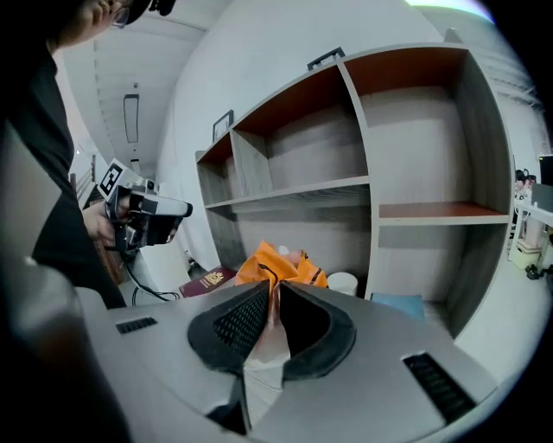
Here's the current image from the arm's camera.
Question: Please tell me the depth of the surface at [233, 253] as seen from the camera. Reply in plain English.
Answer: The surface at [233, 253] is at a depth of 66.7 cm.

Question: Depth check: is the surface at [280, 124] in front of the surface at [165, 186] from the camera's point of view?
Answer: Yes

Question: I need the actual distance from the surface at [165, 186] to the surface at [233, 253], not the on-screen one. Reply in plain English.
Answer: distance from the surface at [165, 186] to the surface at [233, 253] is roughly 114.2 cm

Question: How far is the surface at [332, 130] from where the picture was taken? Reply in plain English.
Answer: The estimated depth of the surface at [332, 130] from the camera is 28.2 cm.

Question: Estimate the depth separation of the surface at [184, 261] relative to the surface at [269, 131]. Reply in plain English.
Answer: The depth gap between the surface at [269, 131] and the farther surface at [184, 261] is 108.8 cm.

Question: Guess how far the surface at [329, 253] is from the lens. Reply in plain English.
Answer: The photo places the surface at [329, 253] at a depth of 37.6 cm.

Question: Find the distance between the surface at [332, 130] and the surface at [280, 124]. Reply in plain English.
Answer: Between the surface at [332, 130] and the surface at [280, 124], the distance is 15.8 cm.

